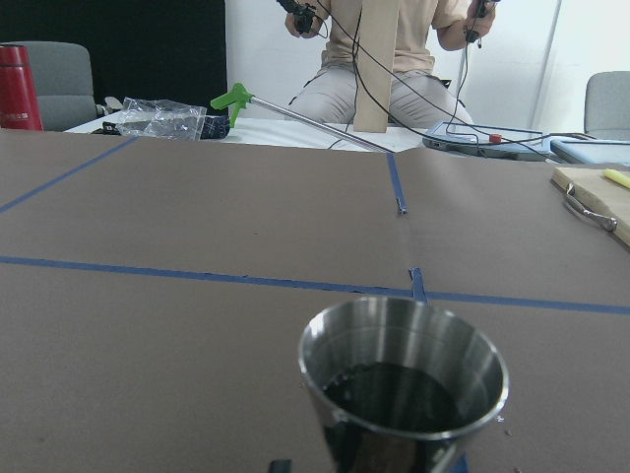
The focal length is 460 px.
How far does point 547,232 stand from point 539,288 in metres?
0.123

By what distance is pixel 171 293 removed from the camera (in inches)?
13.24

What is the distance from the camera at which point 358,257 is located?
1.300 feet

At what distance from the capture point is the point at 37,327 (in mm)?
295

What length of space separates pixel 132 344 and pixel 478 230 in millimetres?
335

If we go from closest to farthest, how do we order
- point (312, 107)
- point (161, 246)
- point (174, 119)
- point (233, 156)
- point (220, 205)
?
point (161, 246)
point (220, 205)
point (233, 156)
point (174, 119)
point (312, 107)

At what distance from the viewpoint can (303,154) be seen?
684 millimetres

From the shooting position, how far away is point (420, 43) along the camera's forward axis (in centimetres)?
163.7

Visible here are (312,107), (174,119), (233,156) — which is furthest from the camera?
(312,107)

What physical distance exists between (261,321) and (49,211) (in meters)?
0.288

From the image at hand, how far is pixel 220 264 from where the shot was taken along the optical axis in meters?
0.377

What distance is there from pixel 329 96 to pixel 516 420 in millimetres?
1341

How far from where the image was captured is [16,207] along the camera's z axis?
1.531ft

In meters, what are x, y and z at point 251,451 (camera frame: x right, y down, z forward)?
(-0.030, 0.101, 0.217)

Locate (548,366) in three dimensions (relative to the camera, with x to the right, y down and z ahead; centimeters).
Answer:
(14.3, 7.8, 28.0)

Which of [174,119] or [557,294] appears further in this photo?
[174,119]

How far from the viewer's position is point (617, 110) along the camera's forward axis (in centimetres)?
202.5

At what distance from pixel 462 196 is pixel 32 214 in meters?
0.463

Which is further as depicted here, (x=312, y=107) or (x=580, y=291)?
(x=312, y=107)

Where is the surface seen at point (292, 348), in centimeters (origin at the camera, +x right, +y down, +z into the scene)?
(-1.4, 6.8, 28.5)

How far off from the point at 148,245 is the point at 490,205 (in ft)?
1.207

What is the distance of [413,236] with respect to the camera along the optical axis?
43.7 cm

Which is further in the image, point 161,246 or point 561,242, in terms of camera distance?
point 561,242
